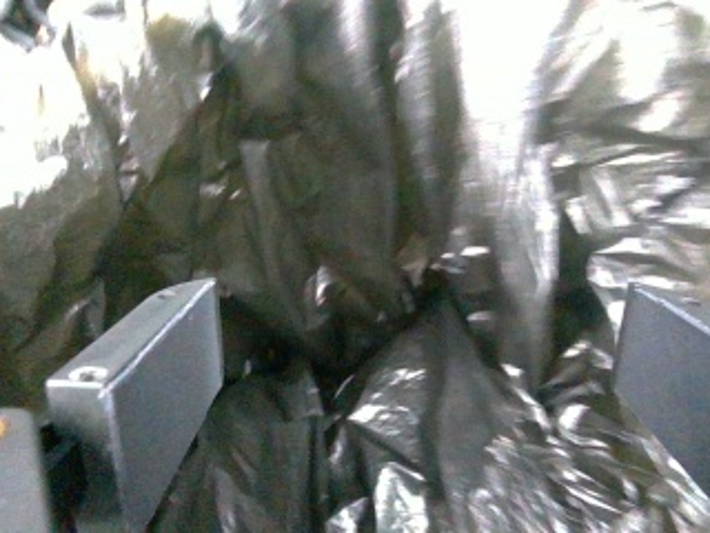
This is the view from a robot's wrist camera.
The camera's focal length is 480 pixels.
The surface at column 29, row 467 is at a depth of 0.052 m.
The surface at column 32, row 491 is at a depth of 0.049 m.
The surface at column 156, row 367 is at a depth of 0.073 m.
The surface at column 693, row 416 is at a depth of 0.075 m.
